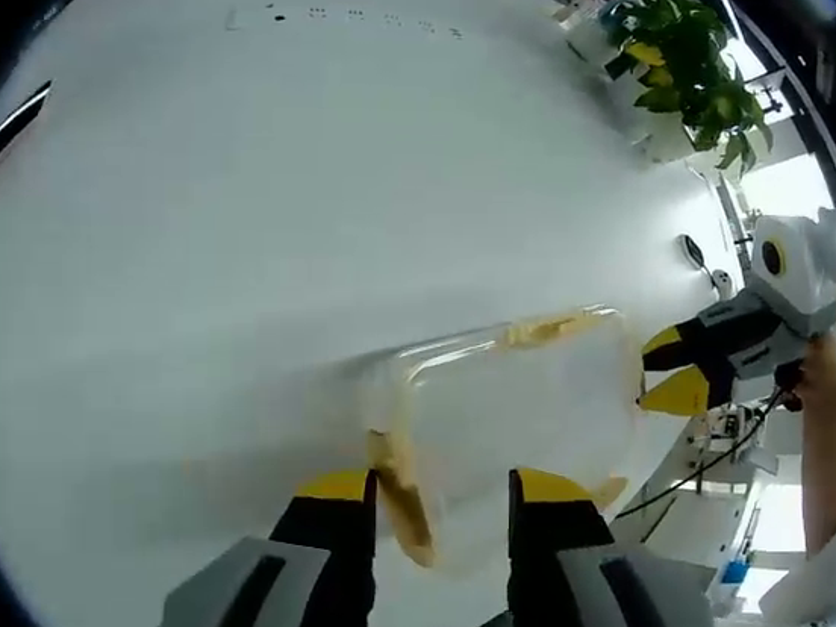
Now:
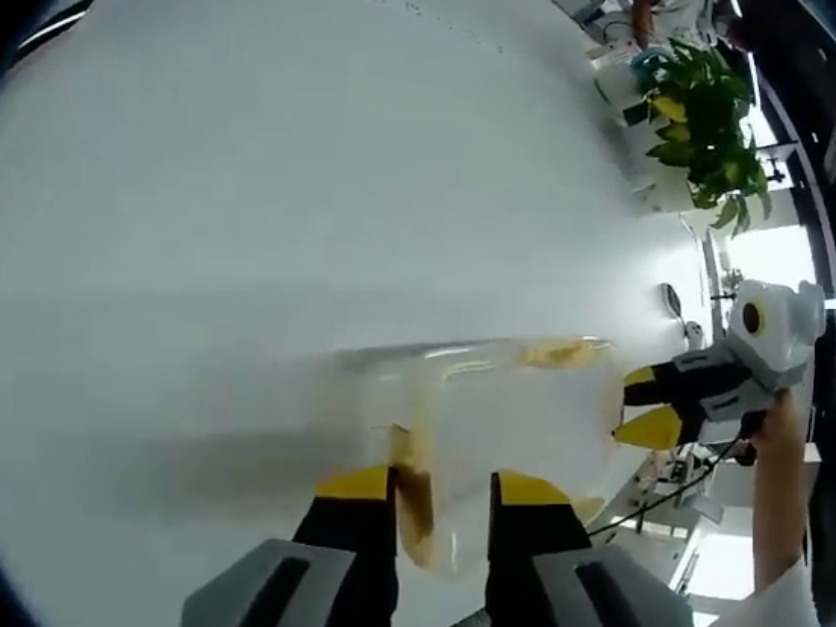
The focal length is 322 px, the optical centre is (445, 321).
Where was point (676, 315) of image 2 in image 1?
[699, 266]
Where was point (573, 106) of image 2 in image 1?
[548, 73]
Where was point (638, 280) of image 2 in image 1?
[651, 237]
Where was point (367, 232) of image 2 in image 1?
[345, 242]
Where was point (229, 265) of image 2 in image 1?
[221, 300]
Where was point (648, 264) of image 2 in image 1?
[661, 218]
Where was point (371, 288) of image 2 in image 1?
[358, 295]
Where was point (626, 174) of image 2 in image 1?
[617, 129]
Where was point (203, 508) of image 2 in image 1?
[232, 524]
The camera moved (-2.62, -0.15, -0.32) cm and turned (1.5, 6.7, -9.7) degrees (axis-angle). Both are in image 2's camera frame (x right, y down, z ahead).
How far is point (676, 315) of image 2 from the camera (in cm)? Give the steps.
Match in image 1: (699, 266)
Lens distortion: too large to triangulate
Depth ≈ 57.7 cm
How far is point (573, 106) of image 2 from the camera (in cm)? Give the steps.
Match in image 1: (548, 73)
Lens distortion: too large to triangulate
Depth ≈ 36.7 cm
